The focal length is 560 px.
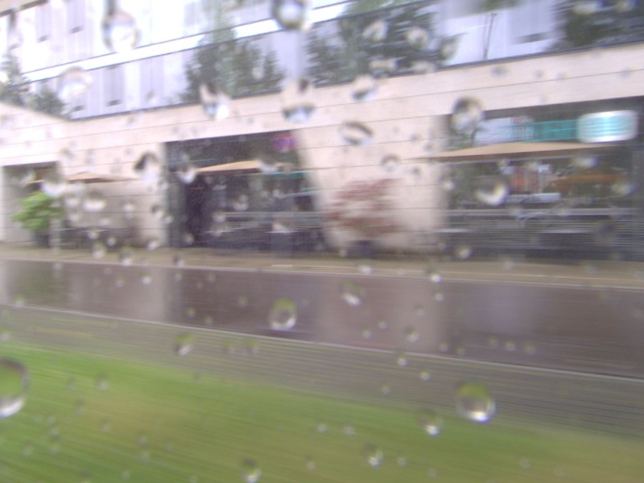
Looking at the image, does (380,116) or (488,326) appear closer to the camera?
(488,326)

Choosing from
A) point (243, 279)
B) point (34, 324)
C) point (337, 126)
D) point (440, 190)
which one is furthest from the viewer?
point (337, 126)

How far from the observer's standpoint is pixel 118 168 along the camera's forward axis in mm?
20555

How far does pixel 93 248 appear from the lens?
19.9m

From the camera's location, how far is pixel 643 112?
14.0 m

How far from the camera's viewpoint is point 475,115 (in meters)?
15.4

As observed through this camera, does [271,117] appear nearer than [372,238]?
No

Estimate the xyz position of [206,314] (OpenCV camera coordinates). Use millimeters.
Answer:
(-1839, 1109, 8729)

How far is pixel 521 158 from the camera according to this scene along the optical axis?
1439 cm

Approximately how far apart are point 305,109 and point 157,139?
6.02 m

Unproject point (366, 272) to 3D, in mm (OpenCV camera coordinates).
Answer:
(966, 666, 13007)

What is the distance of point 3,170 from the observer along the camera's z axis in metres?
23.6

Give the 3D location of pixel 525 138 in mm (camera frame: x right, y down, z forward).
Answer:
(5078, -2516, 14919)

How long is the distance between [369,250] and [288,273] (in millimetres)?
2715

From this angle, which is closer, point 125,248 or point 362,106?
point 362,106

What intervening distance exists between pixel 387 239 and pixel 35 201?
46.4ft

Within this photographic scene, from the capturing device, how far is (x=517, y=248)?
15.3m

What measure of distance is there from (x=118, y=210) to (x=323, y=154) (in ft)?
28.9

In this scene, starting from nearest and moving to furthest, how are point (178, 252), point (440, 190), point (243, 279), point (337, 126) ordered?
point (243, 279) < point (440, 190) < point (337, 126) < point (178, 252)

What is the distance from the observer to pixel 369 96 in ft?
53.8

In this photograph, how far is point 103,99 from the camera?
2132cm

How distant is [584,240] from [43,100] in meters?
20.6

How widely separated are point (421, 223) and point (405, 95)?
11.3 feet
